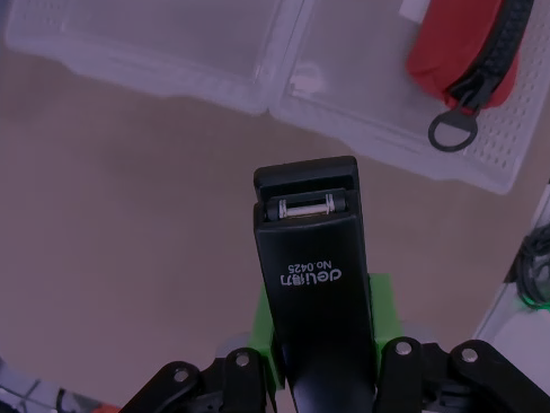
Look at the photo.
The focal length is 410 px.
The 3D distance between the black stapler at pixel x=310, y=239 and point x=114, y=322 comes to 391 millimeters.
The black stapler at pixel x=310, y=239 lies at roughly 108 millimeters from the camera.
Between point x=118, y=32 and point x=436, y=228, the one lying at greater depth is point x=436, y=228.
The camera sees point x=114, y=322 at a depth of 426 millimeters.
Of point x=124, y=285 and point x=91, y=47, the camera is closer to point x=91, y=47.
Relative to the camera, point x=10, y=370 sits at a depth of 1590 millimeters.
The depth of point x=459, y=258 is 417 millimeters.
